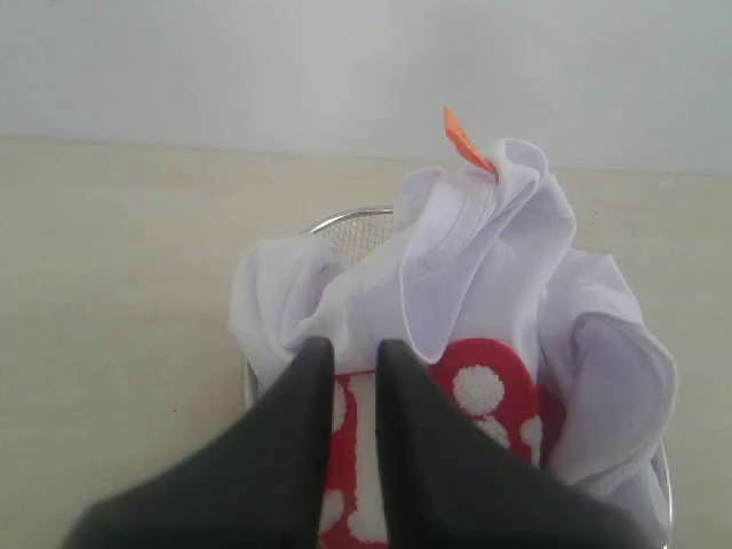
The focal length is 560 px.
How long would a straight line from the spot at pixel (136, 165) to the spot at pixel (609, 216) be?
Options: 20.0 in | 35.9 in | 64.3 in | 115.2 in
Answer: 20.0 in
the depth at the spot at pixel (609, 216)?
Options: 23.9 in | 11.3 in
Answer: 23.9 in
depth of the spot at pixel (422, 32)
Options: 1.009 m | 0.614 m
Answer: 0.614 m
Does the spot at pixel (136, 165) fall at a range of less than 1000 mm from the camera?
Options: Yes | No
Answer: Yes
